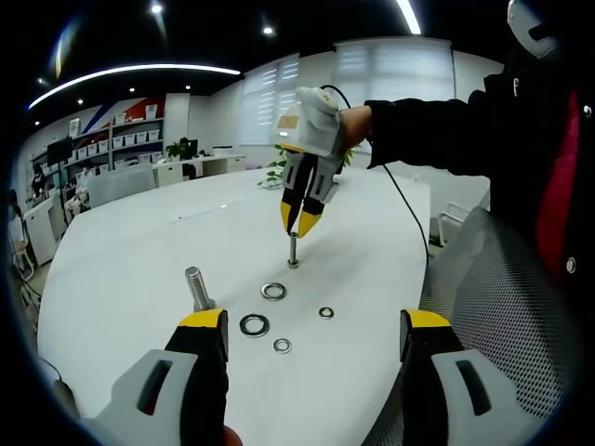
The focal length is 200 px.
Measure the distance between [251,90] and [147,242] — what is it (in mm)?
4005

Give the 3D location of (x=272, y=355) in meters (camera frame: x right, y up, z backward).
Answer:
(-0.037, -0.133, -0.171)

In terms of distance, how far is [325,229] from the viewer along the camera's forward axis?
0.478 m

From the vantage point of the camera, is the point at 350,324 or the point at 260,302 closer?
the point at 350,324

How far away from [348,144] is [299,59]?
10.922ft

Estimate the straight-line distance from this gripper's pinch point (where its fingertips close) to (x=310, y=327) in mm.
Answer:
113

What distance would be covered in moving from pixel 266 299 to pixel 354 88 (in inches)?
104.01

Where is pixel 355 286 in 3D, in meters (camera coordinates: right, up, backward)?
(0.072, -0.091, -0.286)

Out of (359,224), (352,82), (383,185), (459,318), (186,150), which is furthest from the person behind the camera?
(186,150)

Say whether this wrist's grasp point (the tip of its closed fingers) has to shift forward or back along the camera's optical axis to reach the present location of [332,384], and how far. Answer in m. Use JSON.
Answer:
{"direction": "forward", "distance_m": 0.028}

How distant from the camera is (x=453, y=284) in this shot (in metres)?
0.233

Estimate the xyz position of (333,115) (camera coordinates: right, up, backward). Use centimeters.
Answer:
(2.5, 11.3, -17.4)

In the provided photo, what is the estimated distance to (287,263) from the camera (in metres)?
0.325

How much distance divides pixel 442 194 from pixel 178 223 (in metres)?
2.253

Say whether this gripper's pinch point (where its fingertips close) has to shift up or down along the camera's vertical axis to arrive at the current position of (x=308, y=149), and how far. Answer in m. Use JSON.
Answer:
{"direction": "up", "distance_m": 0.141}

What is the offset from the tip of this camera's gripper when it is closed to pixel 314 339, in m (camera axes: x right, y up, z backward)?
(0.003, -0.068, -0.080)

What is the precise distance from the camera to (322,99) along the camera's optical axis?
161 millimetres

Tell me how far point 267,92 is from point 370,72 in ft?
6.356

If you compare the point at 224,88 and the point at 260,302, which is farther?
the point at 224,88

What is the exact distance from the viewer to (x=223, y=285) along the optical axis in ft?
0.860

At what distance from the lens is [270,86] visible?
2.820 meters

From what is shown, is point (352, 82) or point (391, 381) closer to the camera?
point (391, 381)

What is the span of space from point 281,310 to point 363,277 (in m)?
0.148

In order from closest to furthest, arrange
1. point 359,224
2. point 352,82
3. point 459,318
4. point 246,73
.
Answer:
1. point 459,318
2. point 359,224
3. point 352,82
4. point 246,73

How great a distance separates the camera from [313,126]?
0.604ft

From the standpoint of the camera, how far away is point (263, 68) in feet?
9.113

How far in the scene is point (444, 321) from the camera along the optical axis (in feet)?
0.258
